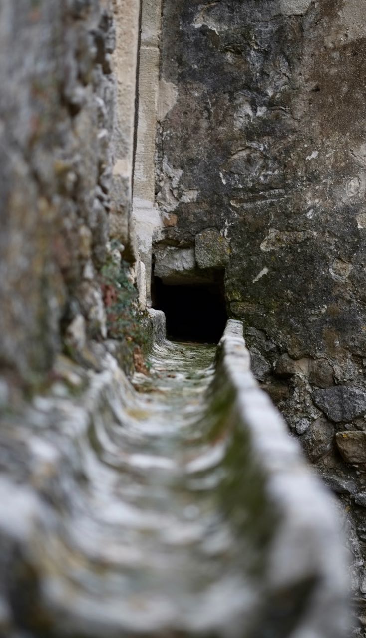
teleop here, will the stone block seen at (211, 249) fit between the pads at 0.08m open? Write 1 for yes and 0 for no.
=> 0
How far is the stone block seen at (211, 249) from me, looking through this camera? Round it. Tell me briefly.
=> About 3.4m.
